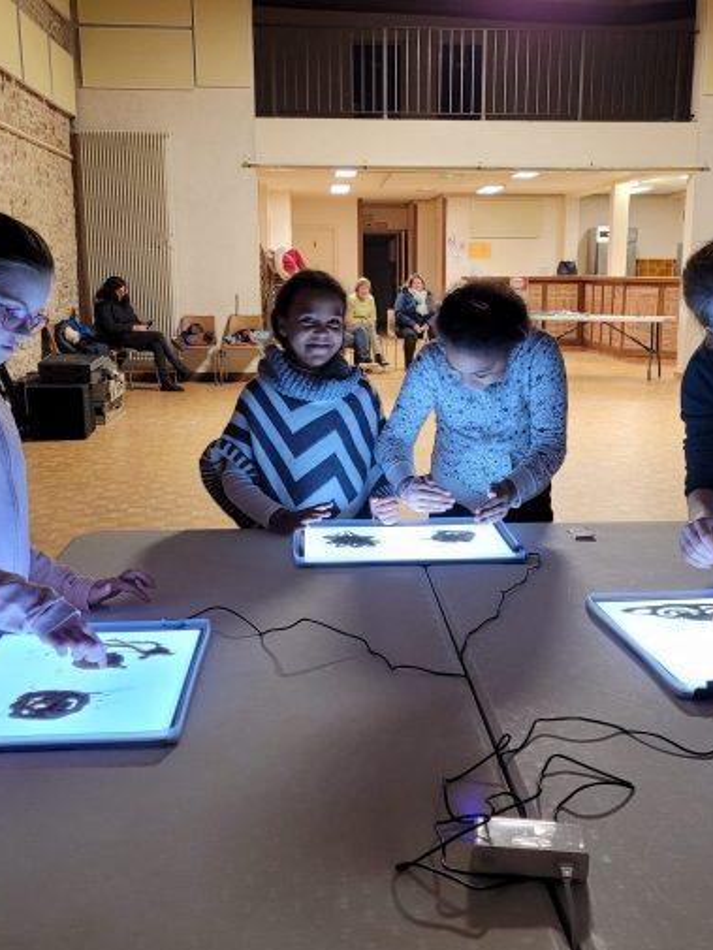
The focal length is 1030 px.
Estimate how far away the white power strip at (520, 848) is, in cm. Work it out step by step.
Opposite edges: (467, 843), (588, 852)
Physical size: about 12.5 cm
Size in the image = sqrt((588 - 467)^2 + (852 - 843)^2) = 121 px
Depth = focal length * physical size / size in the image = 1030 * 12.5 / 121 = 106.4 cm
